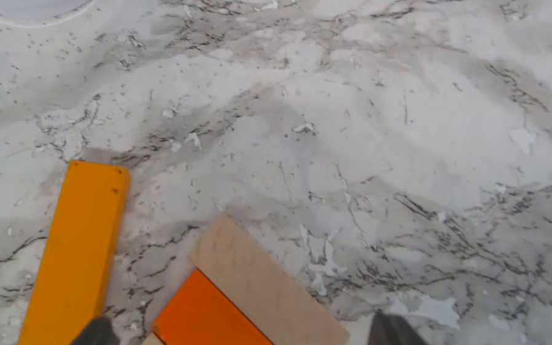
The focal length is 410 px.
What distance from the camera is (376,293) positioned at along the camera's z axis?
8.53 inches

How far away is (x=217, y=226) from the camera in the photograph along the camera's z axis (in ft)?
0.651

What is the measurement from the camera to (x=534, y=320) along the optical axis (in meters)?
0.226

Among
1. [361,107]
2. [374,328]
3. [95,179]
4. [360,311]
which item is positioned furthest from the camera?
[361,107]

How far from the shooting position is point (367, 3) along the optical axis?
0.867 ft

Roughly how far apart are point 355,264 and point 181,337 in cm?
9.0

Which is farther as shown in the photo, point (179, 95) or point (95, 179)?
point (179, 95)

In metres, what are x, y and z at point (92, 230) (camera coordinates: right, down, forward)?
(-0.085, 0.024, 0.187)

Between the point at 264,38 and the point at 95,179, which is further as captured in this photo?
the point at 264,38

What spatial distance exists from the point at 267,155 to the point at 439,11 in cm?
15.0

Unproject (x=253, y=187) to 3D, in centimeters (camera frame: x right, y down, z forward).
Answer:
(-1.2, 0.7, 22.0)

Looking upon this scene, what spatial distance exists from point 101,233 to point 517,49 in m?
0.267

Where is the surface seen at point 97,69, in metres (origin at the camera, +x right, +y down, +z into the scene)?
(-0.102, -0.054, 0.221)

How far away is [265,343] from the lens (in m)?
0.191

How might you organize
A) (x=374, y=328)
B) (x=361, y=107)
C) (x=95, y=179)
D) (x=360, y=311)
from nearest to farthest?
(x=374, y=328) < (x=95, y=179) < (x=360, y=311) < (x=361, y=107)

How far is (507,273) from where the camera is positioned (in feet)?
0.755

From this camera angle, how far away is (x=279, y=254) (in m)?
0.214

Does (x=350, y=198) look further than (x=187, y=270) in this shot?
Yes

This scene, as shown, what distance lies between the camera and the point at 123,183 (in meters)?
0.196

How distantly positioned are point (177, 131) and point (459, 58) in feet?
0.586

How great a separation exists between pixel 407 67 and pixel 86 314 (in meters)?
0.213

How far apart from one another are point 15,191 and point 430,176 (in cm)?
21.8

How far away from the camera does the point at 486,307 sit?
0.224 meters
